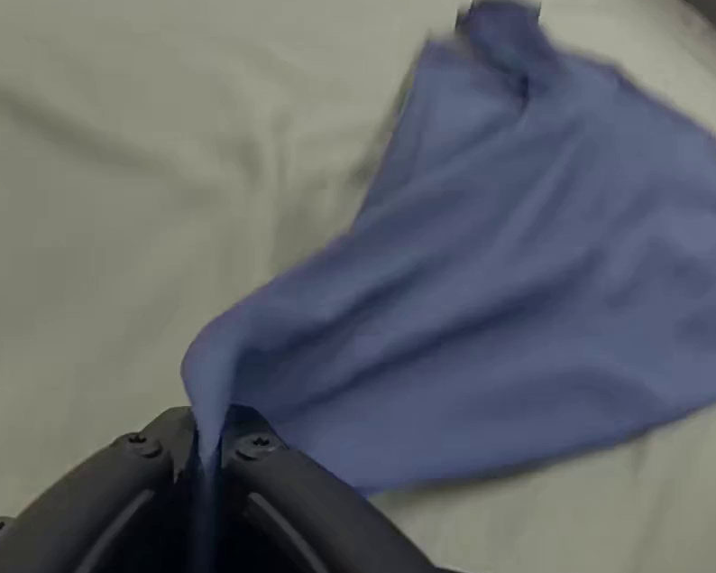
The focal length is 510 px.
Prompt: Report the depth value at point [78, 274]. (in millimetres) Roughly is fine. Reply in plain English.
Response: It's roughly 208 millimetres from the lens.

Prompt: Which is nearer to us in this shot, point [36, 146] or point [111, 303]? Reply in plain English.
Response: Point [111, 303] is nearer.

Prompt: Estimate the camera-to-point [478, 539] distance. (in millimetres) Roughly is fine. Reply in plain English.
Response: I'd estimate 194 millimetres.

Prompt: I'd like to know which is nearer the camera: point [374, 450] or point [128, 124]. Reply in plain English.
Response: Going with point [374, 450].

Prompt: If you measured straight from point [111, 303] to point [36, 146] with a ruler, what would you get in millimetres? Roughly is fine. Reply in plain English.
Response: Around 120 millimetres.

